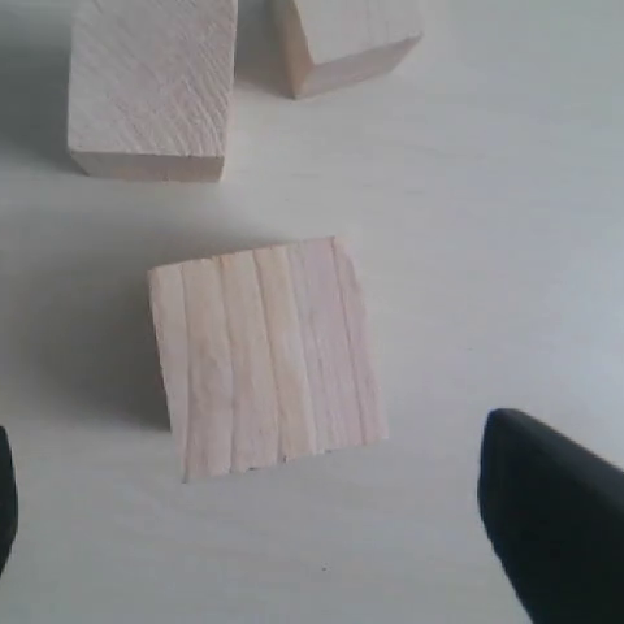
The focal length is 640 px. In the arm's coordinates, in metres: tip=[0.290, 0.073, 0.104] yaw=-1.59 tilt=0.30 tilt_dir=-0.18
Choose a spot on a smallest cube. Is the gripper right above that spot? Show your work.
Smallest cube: at (265, 341)
Spot straight below the gripper: (227, 396)
Offset right in the image ≈ 0.011 m
Offset up in the image ≈ 0.015 m
Image right, in the arm's axes = (cos(yaw), sin(yaw)) = (cos(-1.59), sin(-1.59)) = (-0.019, -1.000)
Image up, in the arm's axes = (-sin(yaw), cos(yaw)) = (1.000, -0.019)
Move = offset right × image right + offset up × image up = 0.011 × (-0.019, -1.000) + 0.015 × (1.000, -0.019) = (0.015, -0.011) m
New position = tip + move = (0.290, 0.073) + (0.015, -0.011) = (0.305, 0.062) m
Length of the move = √(0.015² + (-0.011)²) = 0.019 m
Lined up (within 0.02 m)? 0.019 < 0.02, so yes
